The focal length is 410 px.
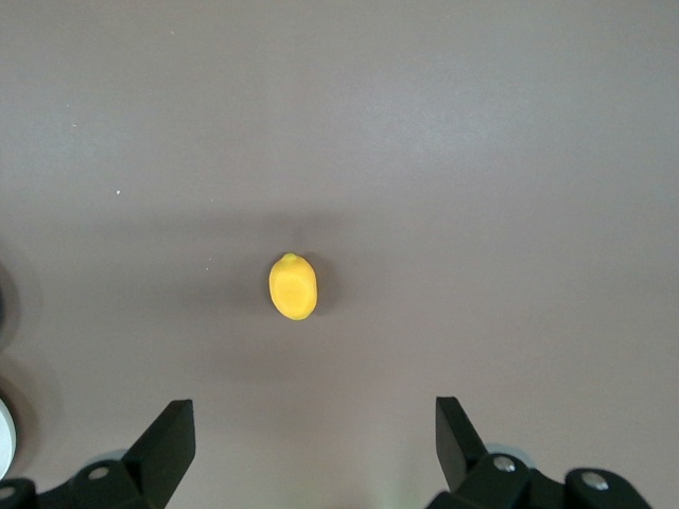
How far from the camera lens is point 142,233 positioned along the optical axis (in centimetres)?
57.7

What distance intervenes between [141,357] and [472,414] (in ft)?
1.664

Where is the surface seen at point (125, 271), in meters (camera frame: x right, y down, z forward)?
(-0.313, 0.023, 0.590)

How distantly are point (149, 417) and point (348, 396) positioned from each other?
1.038ft

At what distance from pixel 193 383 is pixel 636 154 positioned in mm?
695

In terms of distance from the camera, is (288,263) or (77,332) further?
(77,332)

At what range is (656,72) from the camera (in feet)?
1.650

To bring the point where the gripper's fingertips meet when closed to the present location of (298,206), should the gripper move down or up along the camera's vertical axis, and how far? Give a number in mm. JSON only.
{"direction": "up", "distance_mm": 128}

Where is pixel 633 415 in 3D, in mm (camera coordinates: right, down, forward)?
(433, 236, 603)

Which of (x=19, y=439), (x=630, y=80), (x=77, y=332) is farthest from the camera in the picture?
(x=19, y=439)

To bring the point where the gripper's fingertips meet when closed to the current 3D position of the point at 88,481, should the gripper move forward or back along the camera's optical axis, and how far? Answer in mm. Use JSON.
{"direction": "back", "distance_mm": 64}

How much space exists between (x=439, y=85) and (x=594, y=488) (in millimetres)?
508

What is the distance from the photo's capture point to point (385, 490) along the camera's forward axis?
65.1cm

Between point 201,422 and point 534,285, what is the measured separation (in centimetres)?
53.9

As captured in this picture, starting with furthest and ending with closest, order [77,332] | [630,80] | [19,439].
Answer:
[19,439] > [77,332] > [630,80]

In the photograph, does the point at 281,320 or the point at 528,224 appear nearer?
the point at 528,224

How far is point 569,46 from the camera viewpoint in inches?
19.72

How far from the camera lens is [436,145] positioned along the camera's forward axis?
21.02 inches

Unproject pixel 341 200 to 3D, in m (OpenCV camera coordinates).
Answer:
(-0.001, -0.075, 0.555)

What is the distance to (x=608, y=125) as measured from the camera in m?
0.518

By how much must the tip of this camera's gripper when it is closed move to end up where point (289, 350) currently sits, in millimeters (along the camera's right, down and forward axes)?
(-67, 79, 442)

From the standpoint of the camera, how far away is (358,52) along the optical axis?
51.4cm

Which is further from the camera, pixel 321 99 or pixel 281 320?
pixel 281 320

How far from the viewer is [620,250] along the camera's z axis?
0.552 meters

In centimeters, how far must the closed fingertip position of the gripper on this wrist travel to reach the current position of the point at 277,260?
42.5

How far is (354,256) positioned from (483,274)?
179 mm

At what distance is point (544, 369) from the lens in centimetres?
59.4
